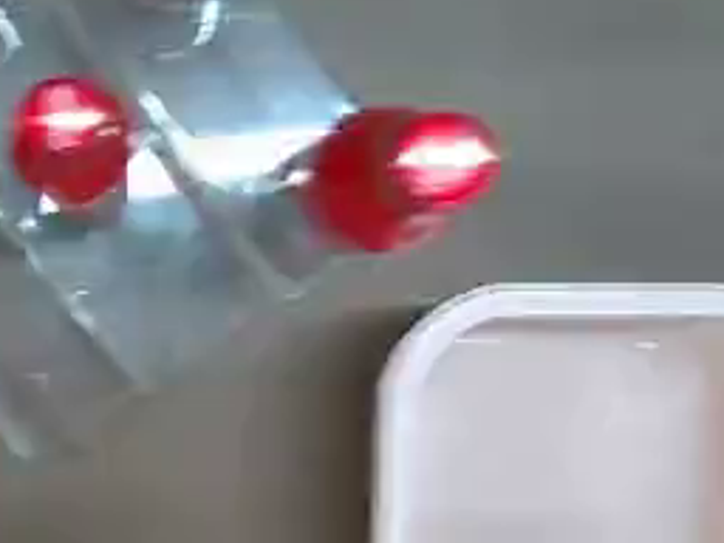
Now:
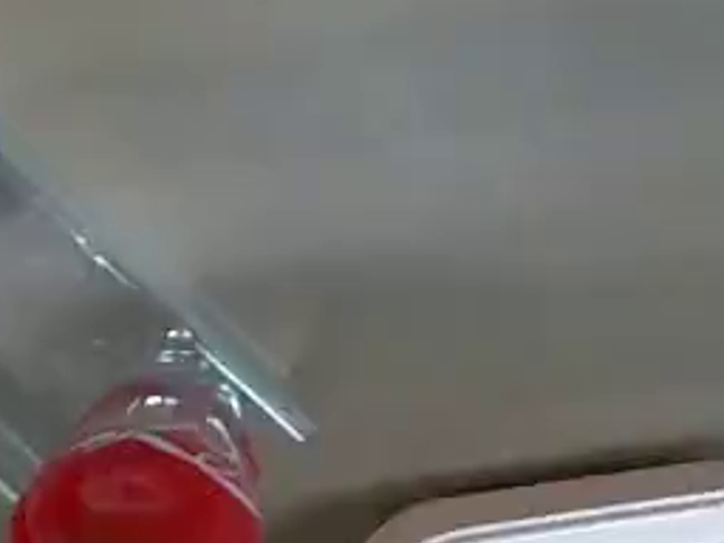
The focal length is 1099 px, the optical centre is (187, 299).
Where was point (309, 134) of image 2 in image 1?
[401, 43]
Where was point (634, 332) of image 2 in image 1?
[601, 225]
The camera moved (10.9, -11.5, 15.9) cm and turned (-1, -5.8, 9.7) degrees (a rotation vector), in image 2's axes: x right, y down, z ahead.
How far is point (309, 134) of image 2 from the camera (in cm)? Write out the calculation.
In image 1: (401, 43)
Lens distortion: small
With the camera's turn undone = (401, 43) rotated by (1, 5.8, -9.7) degrees = (470, -26)
Disparity in x = 470 - 309 = 161 px
Pixels from centre = 470 - 187 = 283 px
Depth = (focal length * move right - pixels from centre * move ahead) / disparity = (1099 * 10.9 - 283 * 15.9) / 161 = (11979.1 - 4499.7) / 161 = 7479.4 / 161 = 46.5 cm
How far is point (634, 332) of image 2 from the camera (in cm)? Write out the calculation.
In image 1: (601, 225)
Lens distortion: small
With the camera's turn undone = (601, 225) rotated by (1, 5.8, -9.7) degrees = (713, 120)
Disparity in y = 120 - 332 = -212 px
Pixels from centre = 120 - 299 = -179 px
Depth = (focal length * move down - pixels from centre * move ahead) / disparity = (1099 * (-11.5) - (-179) * 15.9) / (-212) = (-12638.5 - (-2846.1)) / (-212) = -9792.4 / (-212) = 46.2 cm
